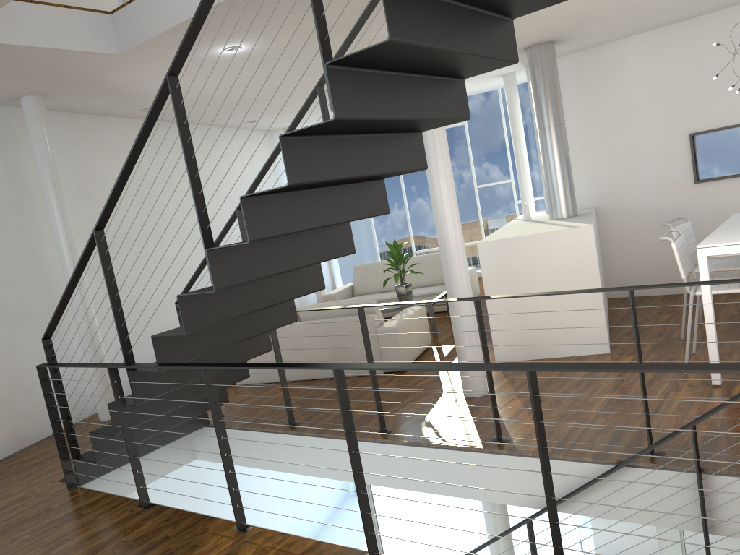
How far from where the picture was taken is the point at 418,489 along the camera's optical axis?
130 inches

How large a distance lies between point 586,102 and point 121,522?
16.0 feet

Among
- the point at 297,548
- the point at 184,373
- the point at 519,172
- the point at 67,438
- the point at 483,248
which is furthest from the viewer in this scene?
the point at 519,172

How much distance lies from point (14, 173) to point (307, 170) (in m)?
3.44

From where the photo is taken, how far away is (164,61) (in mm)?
4289

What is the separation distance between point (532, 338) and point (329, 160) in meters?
2.48

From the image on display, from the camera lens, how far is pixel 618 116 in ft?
18.0

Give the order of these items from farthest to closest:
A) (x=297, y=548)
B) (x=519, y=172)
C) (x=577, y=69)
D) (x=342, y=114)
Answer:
(x=519, y=172) → (x=577, y=69) → (x=297, y=548) → (x=342, y=114)

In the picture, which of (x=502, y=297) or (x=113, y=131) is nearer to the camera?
(x=502, y=297)

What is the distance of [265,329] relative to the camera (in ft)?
11.0

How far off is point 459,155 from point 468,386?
5.47 metres

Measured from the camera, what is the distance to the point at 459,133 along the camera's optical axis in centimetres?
860

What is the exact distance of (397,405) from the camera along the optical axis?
3.91 metres

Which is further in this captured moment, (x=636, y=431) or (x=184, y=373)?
(x=184, y=373)

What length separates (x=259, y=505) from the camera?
698 cm

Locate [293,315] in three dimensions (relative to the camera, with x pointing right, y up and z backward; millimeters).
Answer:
(-420, -117, -3532)

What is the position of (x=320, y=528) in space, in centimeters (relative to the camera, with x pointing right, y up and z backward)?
(-63, -299, -817)

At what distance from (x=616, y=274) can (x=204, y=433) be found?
3820 millimetres

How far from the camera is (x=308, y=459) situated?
375 centimetres

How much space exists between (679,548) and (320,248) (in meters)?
2.50

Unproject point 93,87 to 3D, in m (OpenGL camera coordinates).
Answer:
(-1.99, 1.49, -4.61)

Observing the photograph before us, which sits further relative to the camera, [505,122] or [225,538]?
[505,122]

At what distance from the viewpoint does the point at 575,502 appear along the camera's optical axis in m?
2.81
